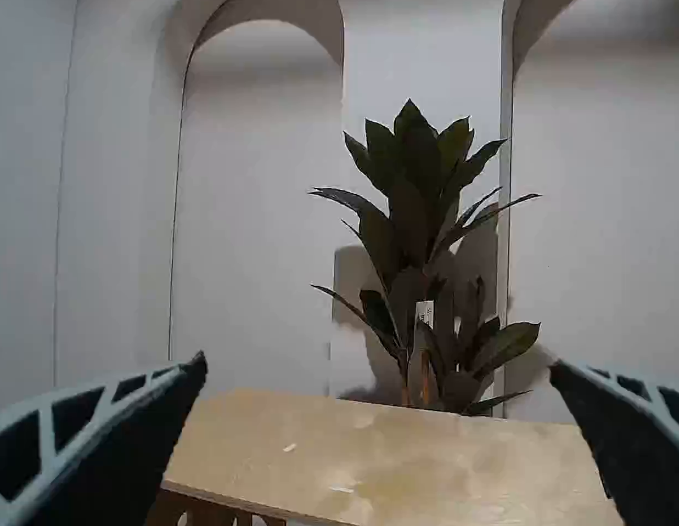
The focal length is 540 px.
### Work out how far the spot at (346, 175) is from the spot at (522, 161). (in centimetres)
57

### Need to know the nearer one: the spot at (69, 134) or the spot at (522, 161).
spot at (522, 161)

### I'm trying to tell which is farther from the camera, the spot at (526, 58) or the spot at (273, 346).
spot at (273, 346)

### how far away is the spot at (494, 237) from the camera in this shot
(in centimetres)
143

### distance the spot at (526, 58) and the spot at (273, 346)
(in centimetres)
130

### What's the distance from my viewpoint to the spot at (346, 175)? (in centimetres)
176

